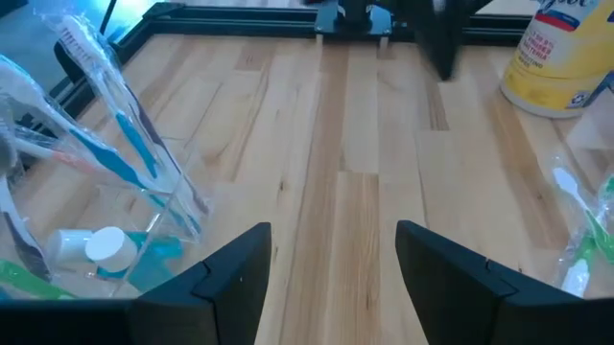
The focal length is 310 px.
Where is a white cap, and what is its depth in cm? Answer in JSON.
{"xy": [111, 250], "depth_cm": 19.4}
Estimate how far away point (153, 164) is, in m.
0.265
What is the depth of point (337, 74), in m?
0.467
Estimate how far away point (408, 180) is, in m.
0.336
